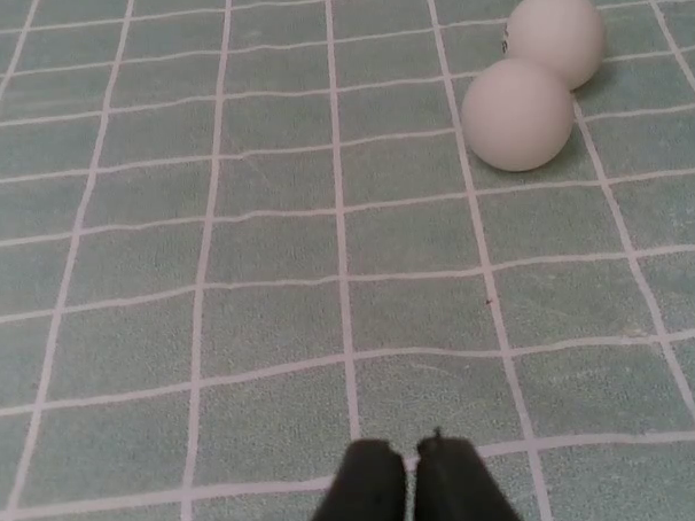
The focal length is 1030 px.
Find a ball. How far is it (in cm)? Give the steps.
Location: (552, 28)
Endpoints: (514, 10), (603, 56)
Size in the image = √((603 - 514)² + (56 - 10)²) = 100 px
True size ≈ 3.9 cm
Distance = focal length · true size / size in the image = 1030 · 3.9 / 100 = 40.2 cm
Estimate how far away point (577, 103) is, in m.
0.402
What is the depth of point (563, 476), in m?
0.276
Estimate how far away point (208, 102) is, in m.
0.421
